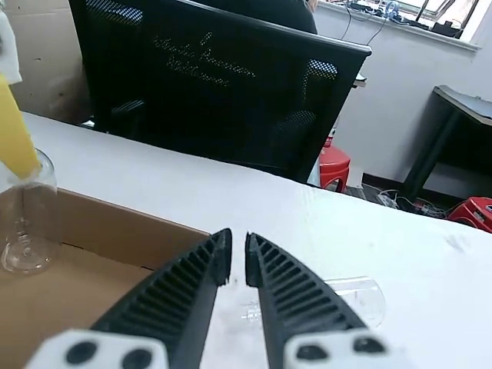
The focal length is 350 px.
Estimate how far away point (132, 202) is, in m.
0.371
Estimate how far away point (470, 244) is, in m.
0.418
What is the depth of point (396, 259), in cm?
36.5
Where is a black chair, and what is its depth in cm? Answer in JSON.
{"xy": [215, 99], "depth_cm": 57.0}
